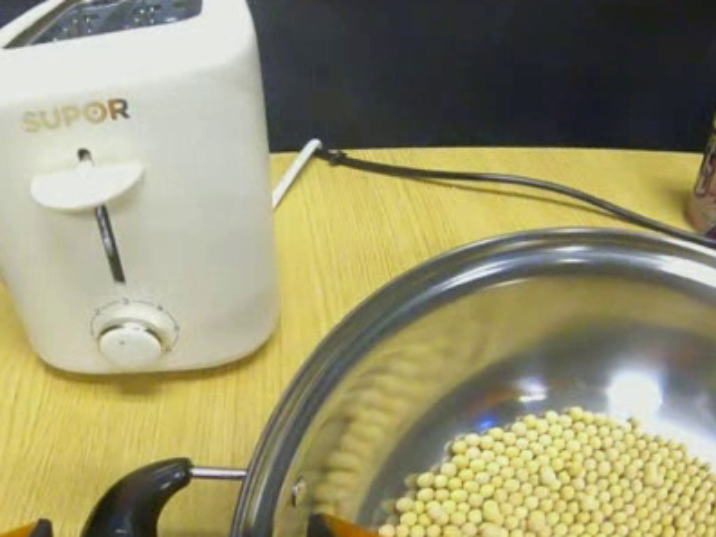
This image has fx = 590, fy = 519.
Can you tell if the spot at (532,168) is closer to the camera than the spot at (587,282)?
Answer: No
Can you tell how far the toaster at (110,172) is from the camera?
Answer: Approximately 17.1 cm
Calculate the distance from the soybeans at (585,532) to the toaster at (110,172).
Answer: Approximately 21.9 cm
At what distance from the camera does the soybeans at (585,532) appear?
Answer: Approximately 17.9 cm
